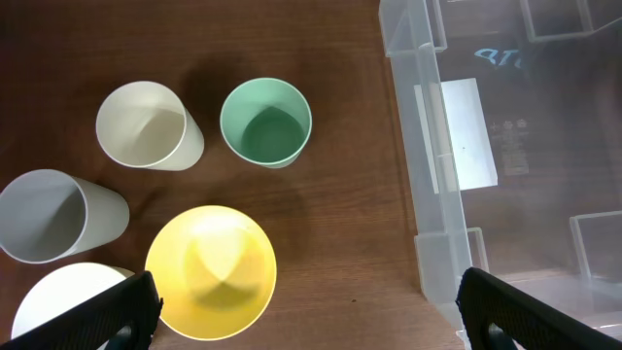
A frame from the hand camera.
<question>From the camera's angle, does the green cup near [266, 111] head right if it's pushed at the white cup near [63, 214]?</question>
<answer>no</answer>
<question>Suppose the picture is spun 180°: on which side of the white cup near [63, 214] does the green cup near [266, 111] land, right or left?</question>
<answer>left</answer>
<question>In a top-to-bottom list of what's in the photo, would the white cup near [63, 214] be placed after the green cup near [266, 111]?</question>
<answer>yes</answer>
